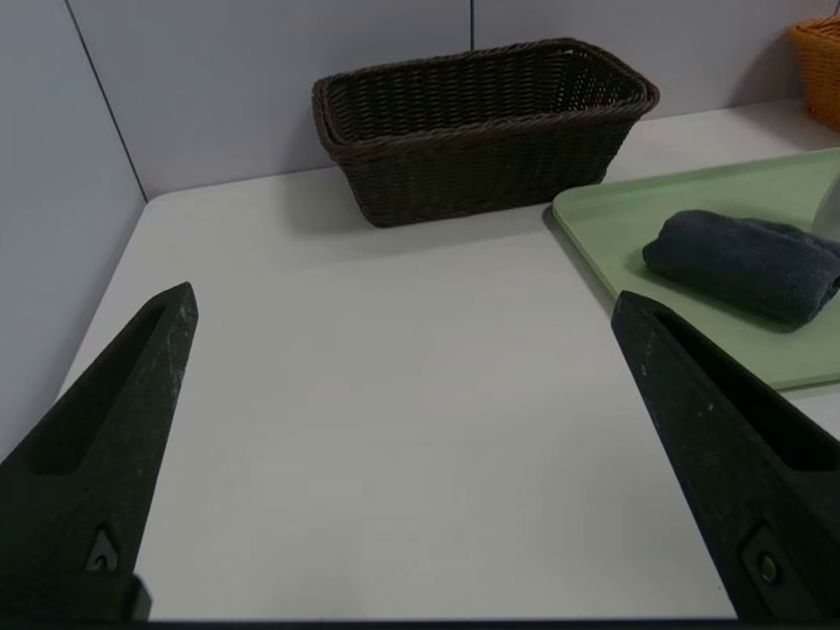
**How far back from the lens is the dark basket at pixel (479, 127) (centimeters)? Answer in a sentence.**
The dark basket at pixel (479, 127) sits 46.3 centimeters from the camera.

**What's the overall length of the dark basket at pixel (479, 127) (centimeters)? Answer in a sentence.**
A ruler laid along the dark basket at pixel (479, 127) would read about 28.0 centimeters.

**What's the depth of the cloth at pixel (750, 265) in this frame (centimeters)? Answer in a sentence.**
The estimated depth of the cloth at pixel (750, 265) from the camera is 37.9 centimeters.

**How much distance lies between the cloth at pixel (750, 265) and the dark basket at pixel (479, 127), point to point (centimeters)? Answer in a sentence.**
The distance of the cloth at pixel (750, 265) from the dark basket at pixel (479, 127) is about 22.2 centimeters.

